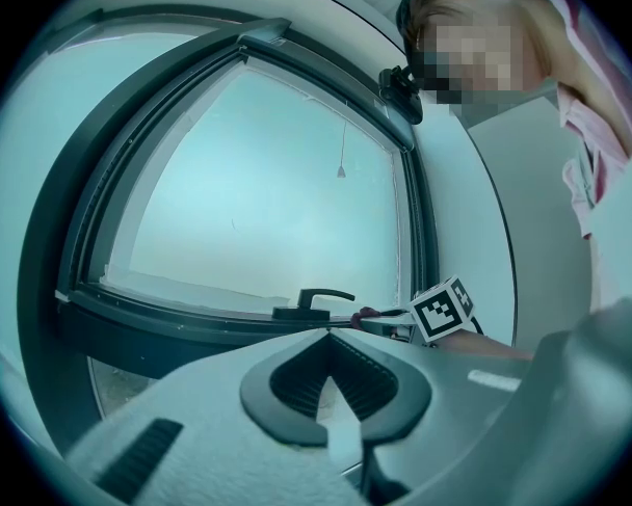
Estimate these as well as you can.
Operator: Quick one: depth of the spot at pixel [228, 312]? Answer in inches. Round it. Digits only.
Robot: 10
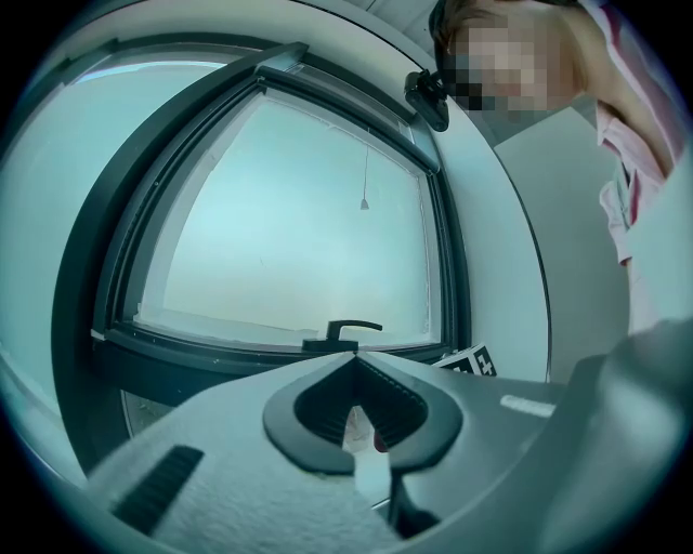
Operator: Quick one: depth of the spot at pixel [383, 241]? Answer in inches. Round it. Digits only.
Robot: 19
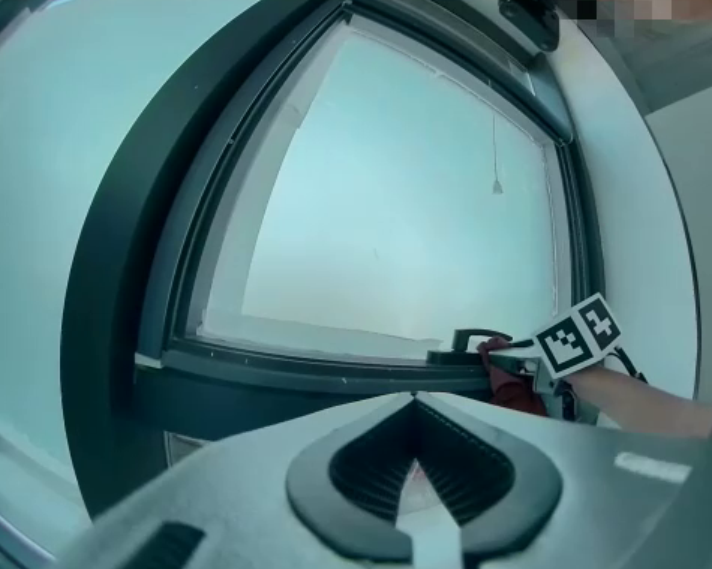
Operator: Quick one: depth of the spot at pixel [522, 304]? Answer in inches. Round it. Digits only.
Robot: 17
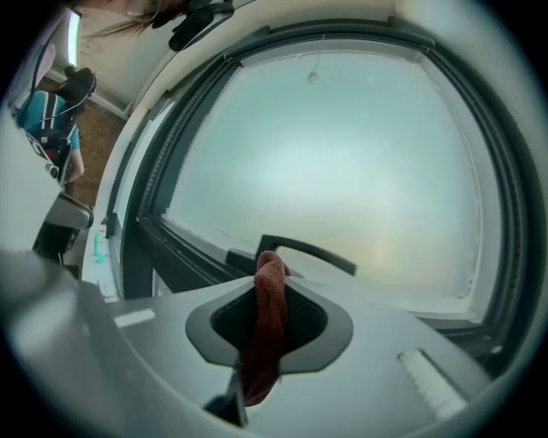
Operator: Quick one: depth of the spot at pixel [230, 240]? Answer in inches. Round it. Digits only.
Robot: 9
